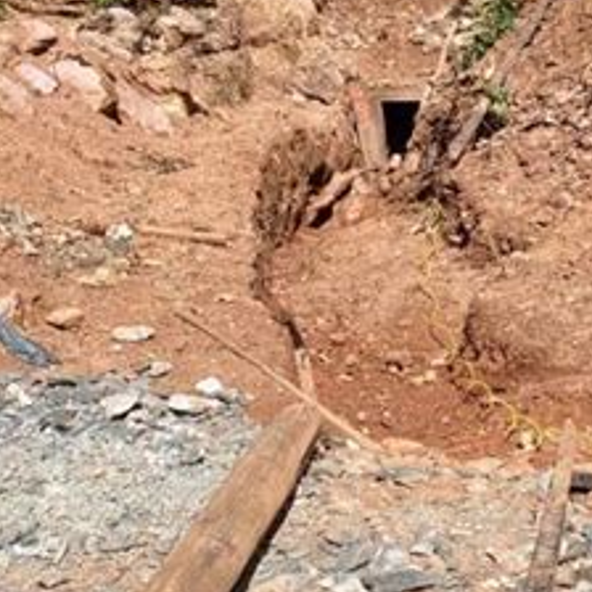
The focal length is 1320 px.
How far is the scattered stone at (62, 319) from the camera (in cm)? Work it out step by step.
Endpoints: (45, 317), (84, 317)
Physical size ≈ 16.9 cm
Apparent size = 84 − 45 = 39 px
Depth = focal length × physical size / apparent size = 1320 × 16.9 / 39 = 572.0 cm
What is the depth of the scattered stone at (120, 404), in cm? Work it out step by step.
Endpoints: (102, 411), (139, 397)
Physical size ≈ 14.6 cm
Apparent size = √((139 − 102)² + (411 − 397)²) = 40 px
Depth = focal length × physical size / apparent size = 1320 × 14.6 / 40 = 481.8 cm
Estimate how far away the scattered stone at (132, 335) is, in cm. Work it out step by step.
Endpoints: (110, 335), (155, 333)
Physical size ≈ 19.2 cm
Apparent size = √((155 − 110)² + (335 − 333)²) = 45 px
Depth = focal length × physical size / apparent size = 1320 × 19.2 / 45 = 563.2 cm
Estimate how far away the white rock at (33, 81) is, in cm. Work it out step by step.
Endpoints: (15, 66), (56, 91)
Physical size ≈ 30.7 cm
Apparent size = √((56 − 15)² + (91 − 66)²) = 48 px
Depth = focal length × physical size / apparent size = 1320 × 30.7 / 48 = 844.2 cm
